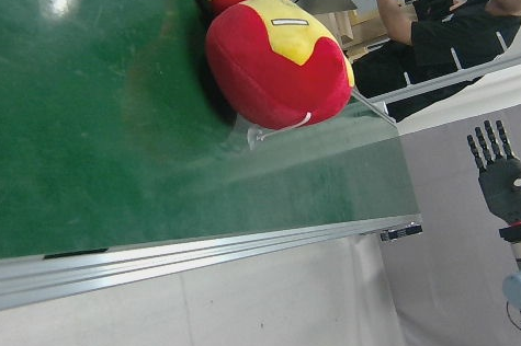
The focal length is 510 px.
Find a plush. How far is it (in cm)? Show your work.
Pixel: (282, 69)
Opposite edges: (226, 95), (298, 7)
Size in pixels = sqrt((298 - 226)**2 + (95 - 7)**2) = 114 px
Physical size ~ 10.2 cm
Distance = focal length * physical size / size in pixels = 510 * 10.2 / 114 = 45.6 cm
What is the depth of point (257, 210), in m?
0.471
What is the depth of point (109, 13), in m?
0.343
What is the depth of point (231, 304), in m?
0.780
